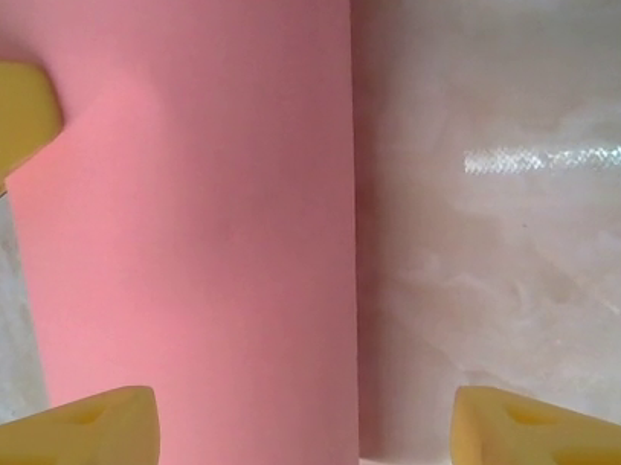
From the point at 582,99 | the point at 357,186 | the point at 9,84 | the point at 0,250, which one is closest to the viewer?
the point at 9,84

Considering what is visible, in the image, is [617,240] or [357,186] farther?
[357,186]

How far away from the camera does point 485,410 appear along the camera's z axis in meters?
0.081

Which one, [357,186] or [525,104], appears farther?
[357,186]

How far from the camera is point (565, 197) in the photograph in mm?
138

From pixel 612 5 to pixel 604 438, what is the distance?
9.3 cm

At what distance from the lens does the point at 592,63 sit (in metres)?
0.128

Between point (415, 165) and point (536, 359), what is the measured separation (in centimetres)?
5.7

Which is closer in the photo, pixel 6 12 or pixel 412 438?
pixel 6 12

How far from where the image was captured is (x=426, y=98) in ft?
0.503

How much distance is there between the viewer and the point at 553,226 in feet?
0.462

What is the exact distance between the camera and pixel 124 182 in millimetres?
115

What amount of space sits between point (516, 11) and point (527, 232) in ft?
0.171

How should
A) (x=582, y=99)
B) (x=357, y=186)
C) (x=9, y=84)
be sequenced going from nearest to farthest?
(x=9, y=84)
(x=582, y=99)
(x=357, y=186)

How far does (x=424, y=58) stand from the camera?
0.151 metres

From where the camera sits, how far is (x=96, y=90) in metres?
0.111

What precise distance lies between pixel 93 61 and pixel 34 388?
0.875 feet

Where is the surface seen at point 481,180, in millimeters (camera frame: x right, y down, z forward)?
(42, -13, 149)

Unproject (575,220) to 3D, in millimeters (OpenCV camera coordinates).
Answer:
(61, -3, 138)

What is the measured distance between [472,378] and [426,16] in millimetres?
95

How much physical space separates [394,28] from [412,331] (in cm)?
8.3

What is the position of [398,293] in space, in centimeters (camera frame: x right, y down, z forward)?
(2.5, 1.7, 17.0)

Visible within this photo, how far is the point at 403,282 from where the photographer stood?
16.9cm
